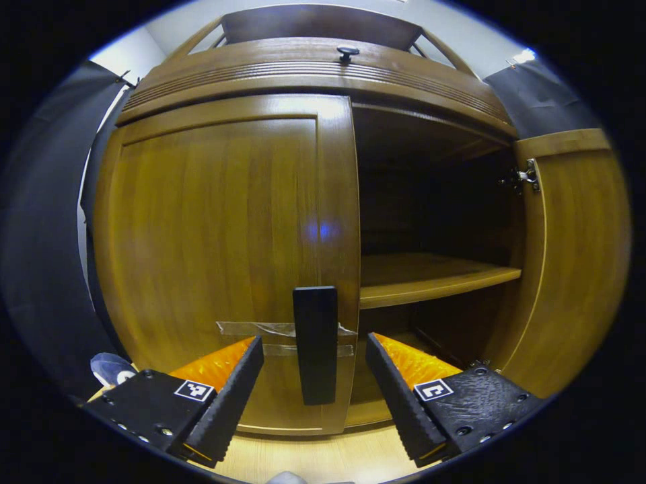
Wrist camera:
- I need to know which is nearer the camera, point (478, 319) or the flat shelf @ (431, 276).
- the flat shelf @ (431, 276)
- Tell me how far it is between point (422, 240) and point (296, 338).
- 0.479 metres
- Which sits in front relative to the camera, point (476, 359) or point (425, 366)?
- point (425, 366)
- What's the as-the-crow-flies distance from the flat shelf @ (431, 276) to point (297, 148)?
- 0.210 metres
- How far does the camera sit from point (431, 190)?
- 0.464 metres
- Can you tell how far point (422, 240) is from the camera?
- 0.521 metres
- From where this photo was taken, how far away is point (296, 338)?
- 0.141 metres
